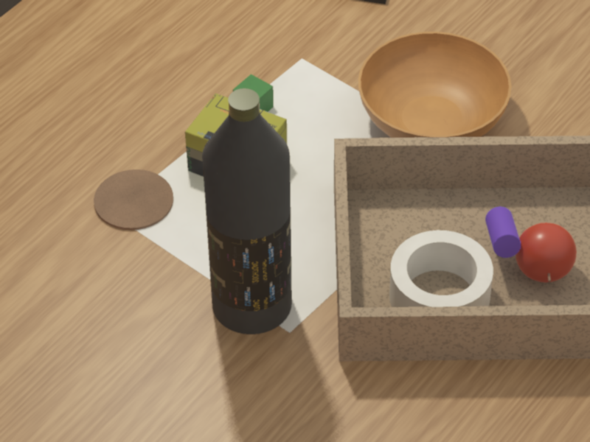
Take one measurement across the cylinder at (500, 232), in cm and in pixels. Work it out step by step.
Real size: about 2.9 cm
Endpoints: (490, 236), (515, 228)
Apparent size = sqrt((515 - 490)^2 + (236 - 228)^2) = 26 px
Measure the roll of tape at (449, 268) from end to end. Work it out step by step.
Real size: about 10.9 cm
Endpoints: (391, 268), (492, 268)
Apparent size = 492 - 391 = 101 px
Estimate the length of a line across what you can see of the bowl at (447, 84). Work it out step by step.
Real size: about 17.9 cm
Endpoints: (358, 84), (510, 84)
Apparent size = 510 - 358 = 152 px
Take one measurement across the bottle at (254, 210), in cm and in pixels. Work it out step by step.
Real size: about 8.6 cm
Endpoints: (206, 213), (290, 209)
Apparent size = sqrt((290 - 206)^2 + (213 - 209)^2) = 84 px
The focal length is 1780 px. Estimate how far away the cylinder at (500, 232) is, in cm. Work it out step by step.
Distance from the camera = focal length * real size / apparent size = 1780 * 2.9 / 26 = 198.5 cm
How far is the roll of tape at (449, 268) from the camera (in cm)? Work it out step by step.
Distance from the camera = focal length * real size / apparent size = 1780 * 10.9 / 101 = 192.1 cm
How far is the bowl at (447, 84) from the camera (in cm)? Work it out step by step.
Distance from the camera = focal length * real size / apparent size = 1780 * 17.9 / 152 = 209.6 cm
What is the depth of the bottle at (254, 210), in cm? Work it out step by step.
Distance from the camera = focal length * real size / apparent size = 1780 * 8.6 / 84 = 182.2 cm
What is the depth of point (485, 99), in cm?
214.2
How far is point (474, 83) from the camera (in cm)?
215.9
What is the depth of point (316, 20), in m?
2.267
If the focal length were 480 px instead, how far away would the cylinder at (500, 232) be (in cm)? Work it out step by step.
Distance from the camera = focal length * real size / apparent size = 480 * 2.9 / 26 = 53.5 cm
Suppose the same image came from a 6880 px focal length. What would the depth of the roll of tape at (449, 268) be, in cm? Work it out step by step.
Distance from the camera = focal length * real size / apparent size = 6880 * 10.9 / 101 = 742.5 cm
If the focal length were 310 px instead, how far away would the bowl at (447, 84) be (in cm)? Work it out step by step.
Distance from the camera = focal length * real size / apparent size = 310 * 17.9 / 152 = 36.5 cm
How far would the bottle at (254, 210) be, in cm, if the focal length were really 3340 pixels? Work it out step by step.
Distance from the camera = focal length * real size / apparent size = 3340 * 8.6 / 84 = 342.0 cm
